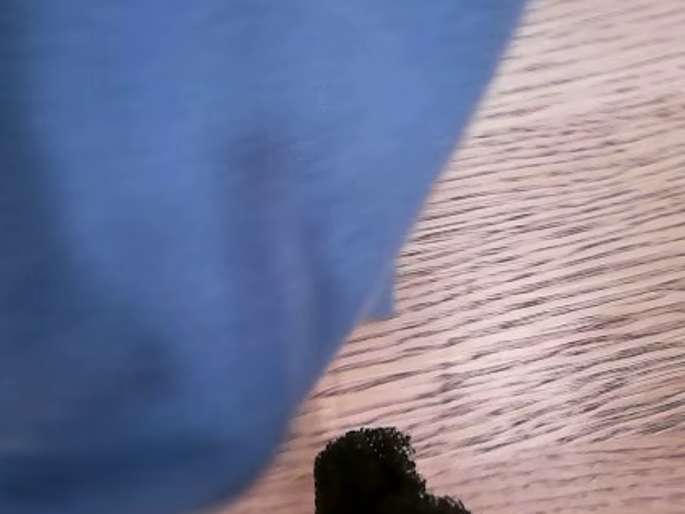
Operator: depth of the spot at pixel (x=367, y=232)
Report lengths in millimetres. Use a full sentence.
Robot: Seen from the camera, the spot at pixel (x=367, y=232) lies at a depth of 102 mm.
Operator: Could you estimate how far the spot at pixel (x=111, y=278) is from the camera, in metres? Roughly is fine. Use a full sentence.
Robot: The spot at pixel (x=111, y=278) sits 0.10 m from the camera.
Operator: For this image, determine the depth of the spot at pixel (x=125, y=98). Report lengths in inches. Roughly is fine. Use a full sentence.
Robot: The spot at pixel (x=125, y=98) appears at a camera distance of 4 in.
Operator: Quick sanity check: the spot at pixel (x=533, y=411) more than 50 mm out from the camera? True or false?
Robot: true
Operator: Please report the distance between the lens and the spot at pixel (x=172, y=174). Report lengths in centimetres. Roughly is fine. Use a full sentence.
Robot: Relative to the camera, the spot at pixel (x=172, y=174) sits at a depth of 10 cm.
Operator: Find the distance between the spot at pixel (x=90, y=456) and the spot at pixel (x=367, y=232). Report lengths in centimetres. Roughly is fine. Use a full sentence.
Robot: The straight-line distance between the spot at pixel (x=90, y=456) and the spot at pixel (x=367, y=232) is 7 cm.
